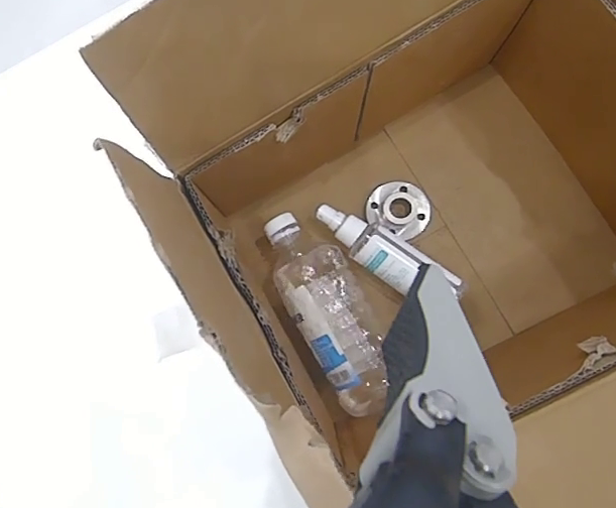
- What's the distance from my viewpoint to the round metal flange located at (398, 206)? (in cm) Number only.
= 48.9
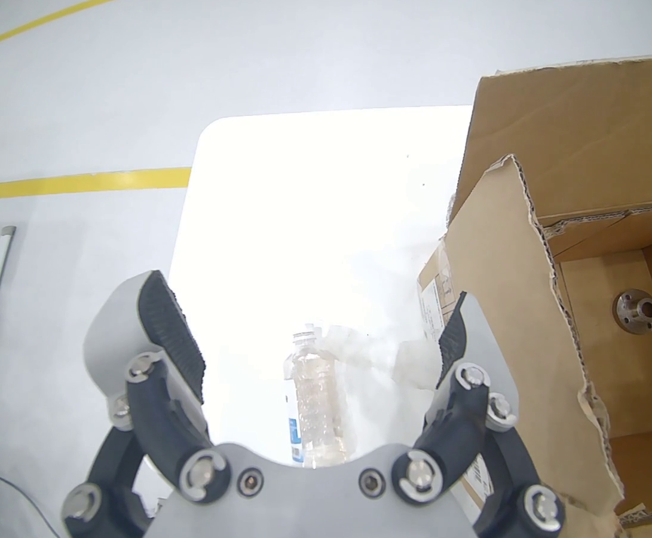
- What's the distance from my viewpoint to the spot at pixel (36, 164)? (in cm) Number only.
= 140.1
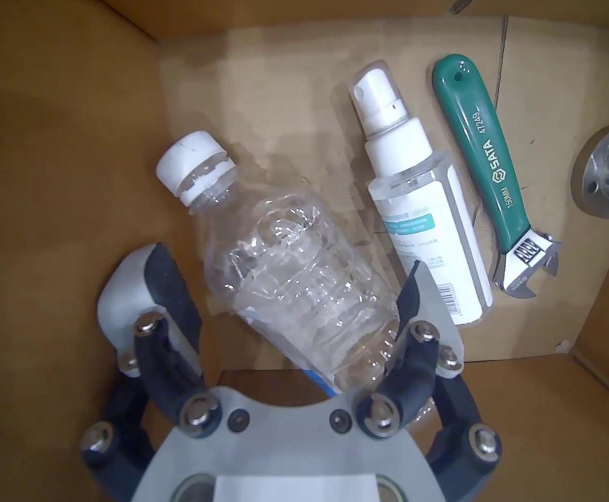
- What's the distance from my viewpoint to the spot at pixel (249, 496)? (in cm) Number only.
= 4.4
